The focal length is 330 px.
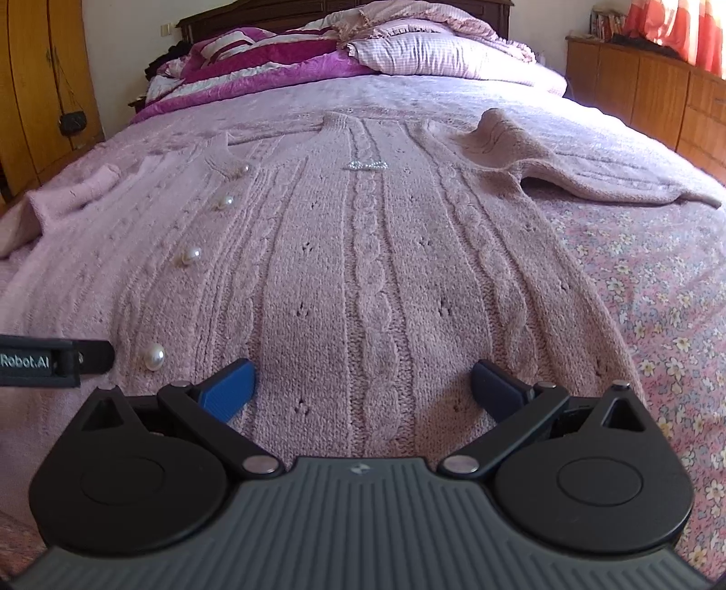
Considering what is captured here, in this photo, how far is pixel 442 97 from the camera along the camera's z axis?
2.274 feet

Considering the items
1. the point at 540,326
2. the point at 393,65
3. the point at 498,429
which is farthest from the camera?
the point at 393,65

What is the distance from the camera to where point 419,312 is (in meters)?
0.161

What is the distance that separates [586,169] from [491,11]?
6.820 ft

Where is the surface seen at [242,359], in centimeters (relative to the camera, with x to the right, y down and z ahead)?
(-4.9, 3.1, 12.9)

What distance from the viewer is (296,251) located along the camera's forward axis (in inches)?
7.80

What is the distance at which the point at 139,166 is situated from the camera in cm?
37.0

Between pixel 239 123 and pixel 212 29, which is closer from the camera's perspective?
pixel 239 123

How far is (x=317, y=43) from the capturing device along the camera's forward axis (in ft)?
4.463

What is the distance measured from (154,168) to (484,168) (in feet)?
1.284

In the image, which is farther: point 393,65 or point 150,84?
point 150,84

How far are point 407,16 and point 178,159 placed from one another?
4.146ft

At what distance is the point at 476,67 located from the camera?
1.088m

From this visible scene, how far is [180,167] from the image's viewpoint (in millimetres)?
347

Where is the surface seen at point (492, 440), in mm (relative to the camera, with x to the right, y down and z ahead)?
(27, 33, 62)

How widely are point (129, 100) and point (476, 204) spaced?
108.85 inches

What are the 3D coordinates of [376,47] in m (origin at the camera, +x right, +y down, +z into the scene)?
(0.048, -0.860, 1.031)

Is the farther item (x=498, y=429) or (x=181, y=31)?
(x=181, y=31)

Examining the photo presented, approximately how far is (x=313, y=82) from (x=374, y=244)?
1109 mm

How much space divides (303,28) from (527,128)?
1.667m

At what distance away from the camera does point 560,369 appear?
12.6 centimetres

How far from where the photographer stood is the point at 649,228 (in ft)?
0.692

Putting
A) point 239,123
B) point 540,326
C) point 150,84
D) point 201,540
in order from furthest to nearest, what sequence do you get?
point 150,84, point 239,123, point 540,326, point 201,540
